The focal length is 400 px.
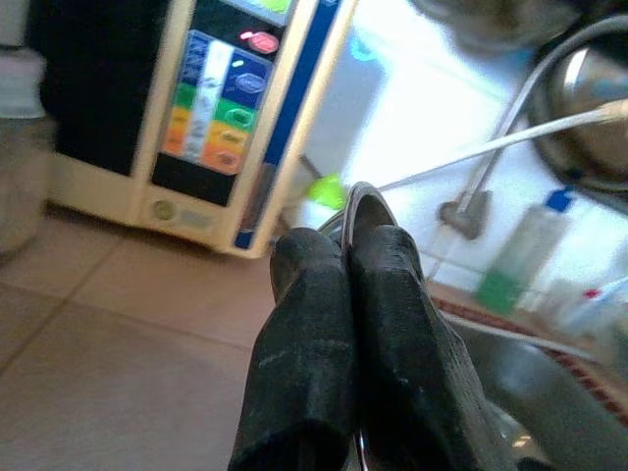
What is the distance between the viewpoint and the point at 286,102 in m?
0.332

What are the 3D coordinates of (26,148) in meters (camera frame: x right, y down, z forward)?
(-0.177, -0.054, 0.239)

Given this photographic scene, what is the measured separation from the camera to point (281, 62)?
1.047 feet

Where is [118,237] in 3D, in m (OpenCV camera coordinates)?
(-0.184, 0.002, 0.364)

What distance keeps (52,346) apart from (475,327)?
488 millimetres

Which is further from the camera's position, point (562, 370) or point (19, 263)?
point (562, 370)

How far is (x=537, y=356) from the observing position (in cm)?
55.7

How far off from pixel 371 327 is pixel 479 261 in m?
0.610

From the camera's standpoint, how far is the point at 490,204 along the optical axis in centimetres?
58.2

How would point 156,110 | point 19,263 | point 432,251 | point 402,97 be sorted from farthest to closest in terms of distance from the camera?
point 432,251 → point 402,97 → point 156,110 → point 19,263

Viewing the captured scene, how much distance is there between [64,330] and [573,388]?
586 mm

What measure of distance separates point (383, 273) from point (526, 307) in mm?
692

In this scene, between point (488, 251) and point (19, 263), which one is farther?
point (488, 251)

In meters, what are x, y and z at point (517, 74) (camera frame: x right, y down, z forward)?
(0.266, -0.215, 0.517)

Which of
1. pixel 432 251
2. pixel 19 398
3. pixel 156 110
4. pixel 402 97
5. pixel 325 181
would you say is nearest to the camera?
pixel 19 398

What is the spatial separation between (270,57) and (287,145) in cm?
7.3

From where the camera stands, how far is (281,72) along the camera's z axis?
32.2 centimetres

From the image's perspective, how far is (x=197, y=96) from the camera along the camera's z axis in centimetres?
31.9

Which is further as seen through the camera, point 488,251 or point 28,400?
point 488,251

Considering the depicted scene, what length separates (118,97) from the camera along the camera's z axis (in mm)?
311

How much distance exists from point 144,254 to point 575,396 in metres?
0.554

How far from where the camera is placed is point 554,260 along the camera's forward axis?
644 millimetres

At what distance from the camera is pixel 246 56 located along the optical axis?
1.027ft
